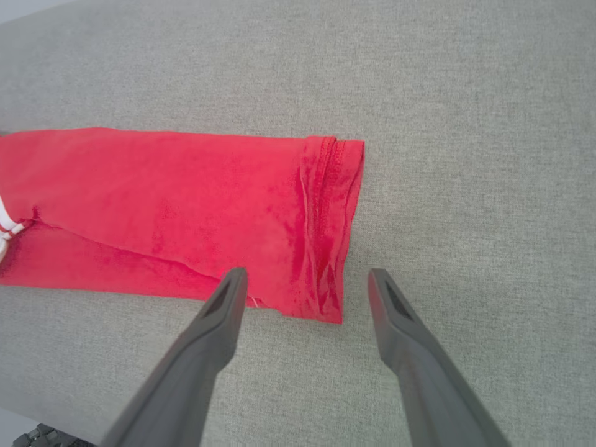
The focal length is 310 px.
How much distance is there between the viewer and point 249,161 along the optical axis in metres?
0.211

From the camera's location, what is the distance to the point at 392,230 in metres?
0.198

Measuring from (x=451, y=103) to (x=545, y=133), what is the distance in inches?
2.44

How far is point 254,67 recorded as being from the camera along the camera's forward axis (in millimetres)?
269

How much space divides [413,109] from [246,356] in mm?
206

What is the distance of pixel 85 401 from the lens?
0.756ft

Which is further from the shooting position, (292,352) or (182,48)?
(182,48)

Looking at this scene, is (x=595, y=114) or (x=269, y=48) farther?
(x=269, y=48)

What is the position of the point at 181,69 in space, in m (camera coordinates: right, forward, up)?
(-0.107, 0.292, 0.140)

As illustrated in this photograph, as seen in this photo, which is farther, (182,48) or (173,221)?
(182,48)

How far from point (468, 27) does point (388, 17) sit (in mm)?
62

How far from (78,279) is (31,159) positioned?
0.120 metres

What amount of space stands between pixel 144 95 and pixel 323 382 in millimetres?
289

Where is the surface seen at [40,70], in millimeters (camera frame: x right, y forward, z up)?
(-302, 366, 179)

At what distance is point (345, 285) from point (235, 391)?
0.338ft

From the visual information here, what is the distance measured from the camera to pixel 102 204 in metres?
0.238

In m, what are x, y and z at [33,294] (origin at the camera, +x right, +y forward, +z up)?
(-0.234, 0.264, -0.063)

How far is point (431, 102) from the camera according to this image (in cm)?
21.8

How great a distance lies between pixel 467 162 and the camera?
199mm

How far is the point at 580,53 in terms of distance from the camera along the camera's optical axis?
209 mm

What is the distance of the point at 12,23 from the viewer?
18.24 inches
